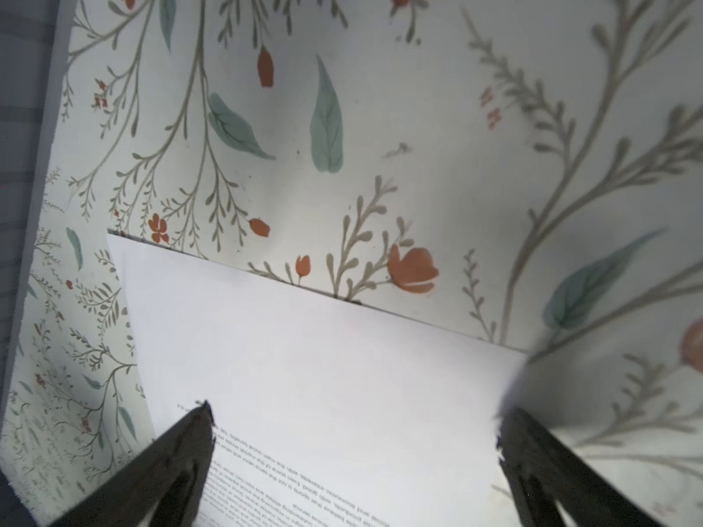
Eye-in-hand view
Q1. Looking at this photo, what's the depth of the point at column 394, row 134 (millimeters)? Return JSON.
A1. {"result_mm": 85}

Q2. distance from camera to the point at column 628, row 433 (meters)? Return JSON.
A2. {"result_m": 0.080}

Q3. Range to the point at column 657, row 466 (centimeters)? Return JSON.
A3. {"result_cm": 7.9}

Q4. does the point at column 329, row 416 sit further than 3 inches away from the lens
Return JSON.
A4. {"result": true}

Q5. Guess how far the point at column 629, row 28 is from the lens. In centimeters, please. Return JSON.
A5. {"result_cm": 5.8}

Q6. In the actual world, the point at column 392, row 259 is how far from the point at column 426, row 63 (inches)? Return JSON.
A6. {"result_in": 2.1}

